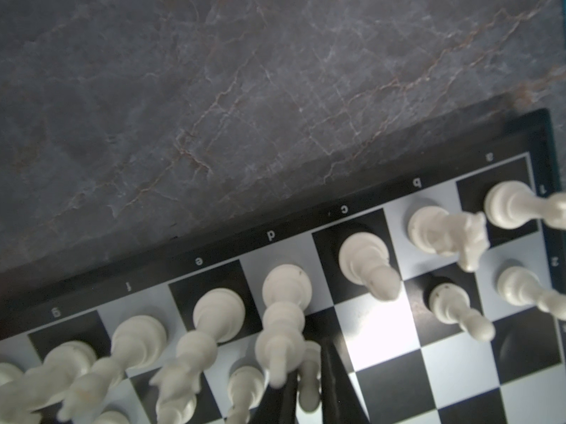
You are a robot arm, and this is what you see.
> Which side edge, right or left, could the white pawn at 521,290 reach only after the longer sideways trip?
Left.
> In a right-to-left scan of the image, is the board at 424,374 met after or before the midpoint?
Before.
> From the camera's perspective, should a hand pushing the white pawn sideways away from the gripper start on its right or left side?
Left.
